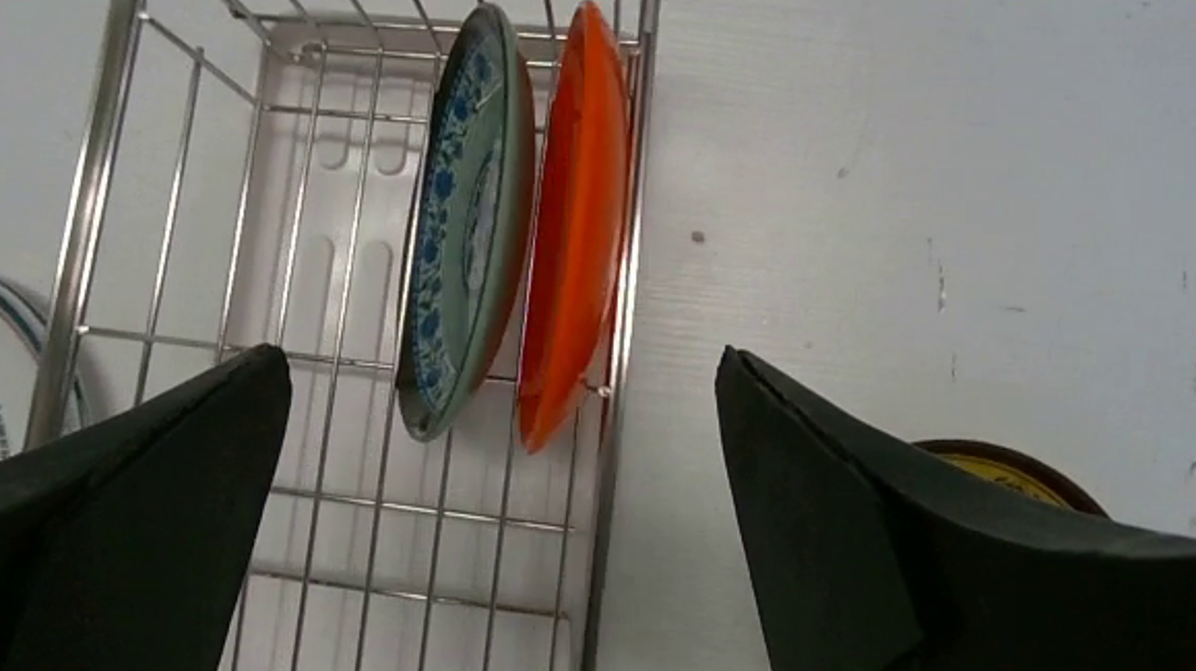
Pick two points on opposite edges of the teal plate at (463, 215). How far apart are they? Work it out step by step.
Real size ≈ 13.3 cm
Edges: (445, 429), (500, 10)
Size in pixels = sqrt((500 - 445)^2 + (429 - 10)^2) = 423 px
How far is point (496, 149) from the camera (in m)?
0.285
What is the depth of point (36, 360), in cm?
36.7
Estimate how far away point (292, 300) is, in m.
0.377
